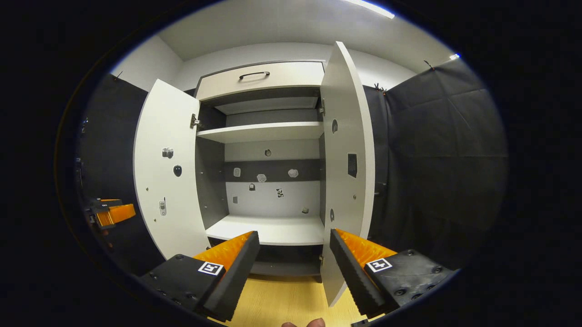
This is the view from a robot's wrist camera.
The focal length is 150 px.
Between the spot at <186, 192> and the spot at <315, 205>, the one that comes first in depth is the spot at <186, 192>.
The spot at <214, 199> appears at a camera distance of 0.584 metres.
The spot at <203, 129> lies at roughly 0.495 metres from the camera.
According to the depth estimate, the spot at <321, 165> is 0.651 metres from the camera.
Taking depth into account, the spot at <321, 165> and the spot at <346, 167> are 0.395 metres apart.
